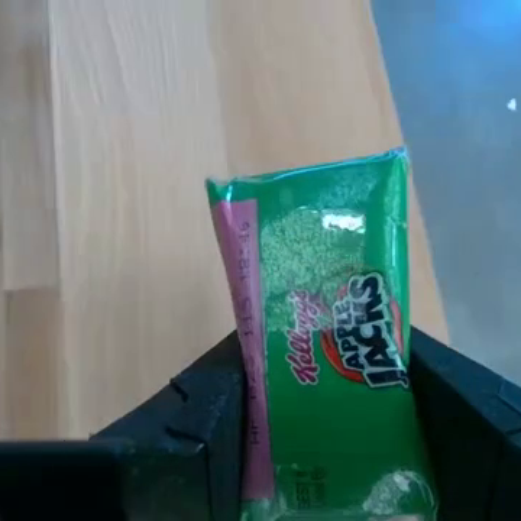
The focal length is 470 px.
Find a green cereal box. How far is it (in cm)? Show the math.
Pixel: (324, 363)
Edges: (244, 349), (408, 335)
Apparent size = sqrt((408 - 244)**2 + (349 - 335)**2) = 165 px
Real size ~ 2.9 cm
Depth = focal length * real size / apparent size = 470 * 2.9 / 165 = 8.3 cm
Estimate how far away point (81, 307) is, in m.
0.223
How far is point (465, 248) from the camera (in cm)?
140.2
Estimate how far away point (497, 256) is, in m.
1.415
